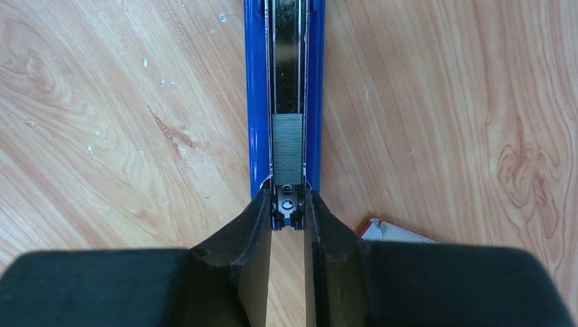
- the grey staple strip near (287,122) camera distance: 4.7 inches
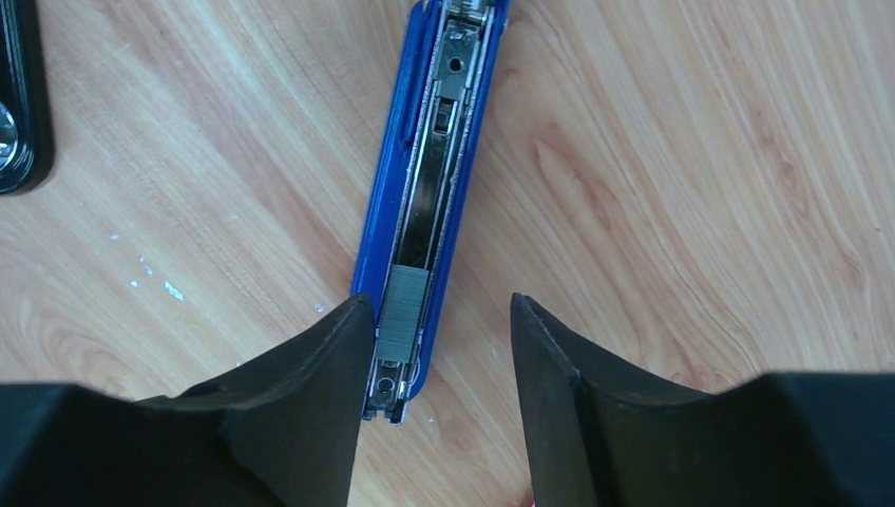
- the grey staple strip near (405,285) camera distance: 5.9 inches
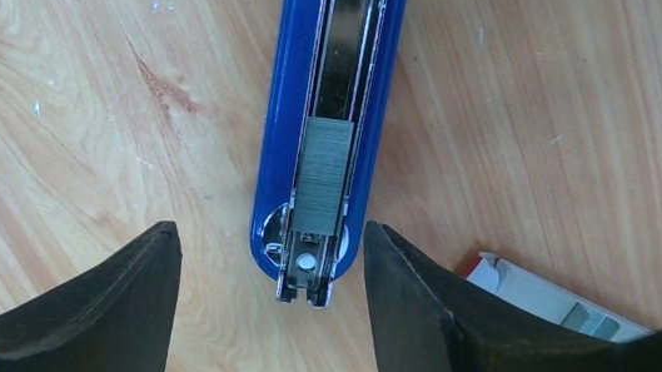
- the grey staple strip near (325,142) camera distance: 5.7 inches
